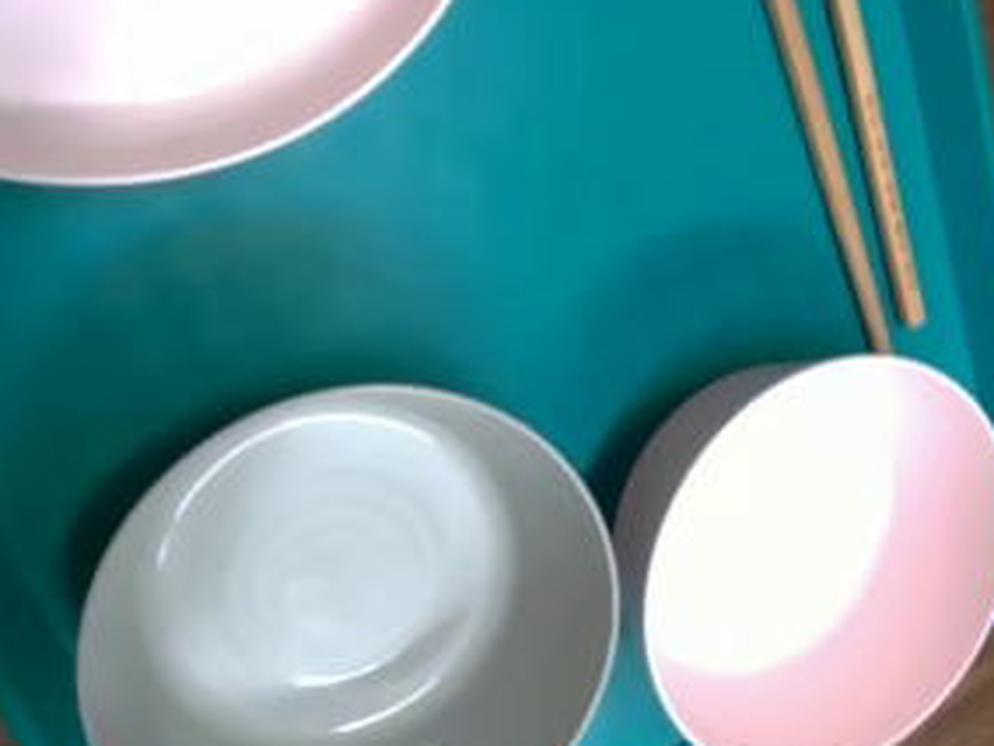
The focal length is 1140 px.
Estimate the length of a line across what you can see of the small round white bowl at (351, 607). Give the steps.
Physical span ≈ 12.4 cm
Opposite edges: (80, 696), (609, 559)
Span in the image = sqrt((609 - 80)^2 + (696 - 559)^2) = 546 px
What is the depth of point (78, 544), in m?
0.27
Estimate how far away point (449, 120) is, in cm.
28.3
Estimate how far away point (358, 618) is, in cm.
29.9
